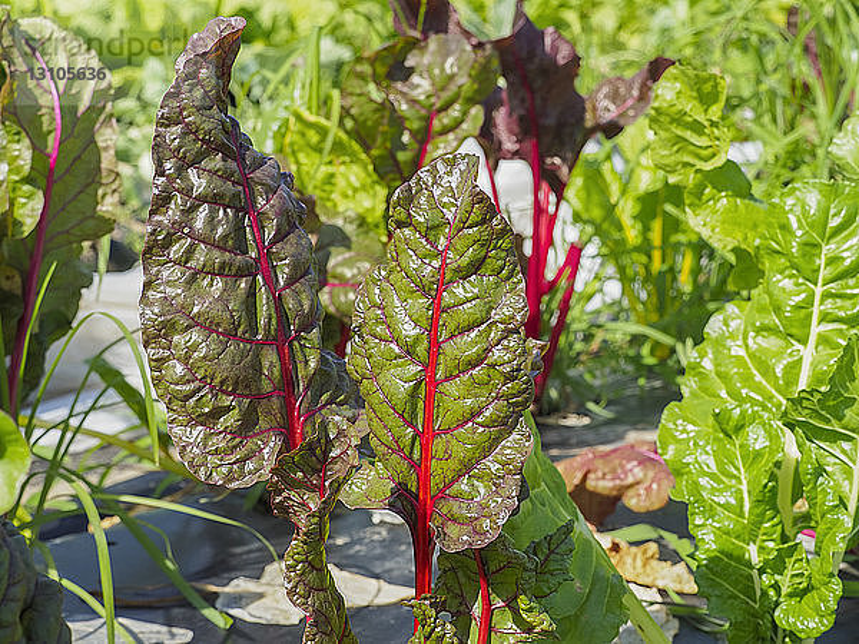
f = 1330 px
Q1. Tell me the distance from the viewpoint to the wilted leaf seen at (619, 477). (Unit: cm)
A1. It's about 103.1 cm away.

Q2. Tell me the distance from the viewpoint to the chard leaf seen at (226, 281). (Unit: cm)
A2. It's about 71.5 cm away.

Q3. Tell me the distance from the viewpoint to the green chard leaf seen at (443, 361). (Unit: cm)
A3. It's about 70.5 cm away.

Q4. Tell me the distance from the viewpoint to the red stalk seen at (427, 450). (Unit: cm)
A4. It's about 71.5 cm away.

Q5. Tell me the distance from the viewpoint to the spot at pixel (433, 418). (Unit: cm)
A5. It's about 71.2 cm away.

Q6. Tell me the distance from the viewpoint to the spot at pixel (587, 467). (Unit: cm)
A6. It's about 105.0 cm away.

